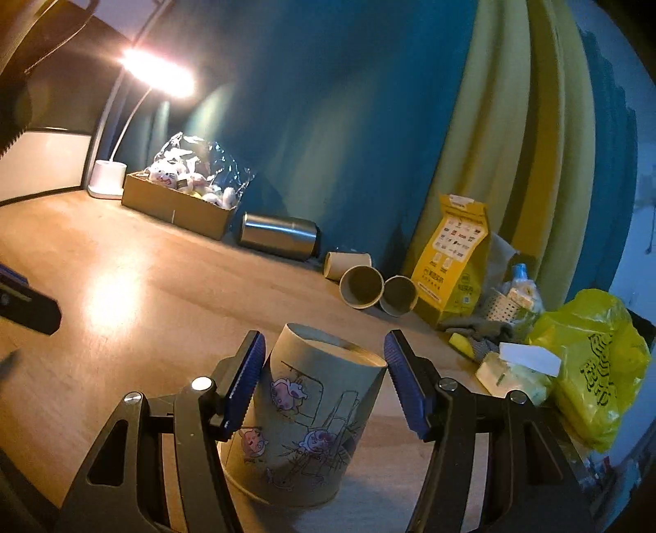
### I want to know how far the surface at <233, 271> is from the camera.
The depth is 14.5 inches.

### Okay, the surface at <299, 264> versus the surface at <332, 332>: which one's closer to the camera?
I'd say the surface at <332, 332>.

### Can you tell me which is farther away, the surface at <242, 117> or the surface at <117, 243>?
That's the surface at <242, 117>.

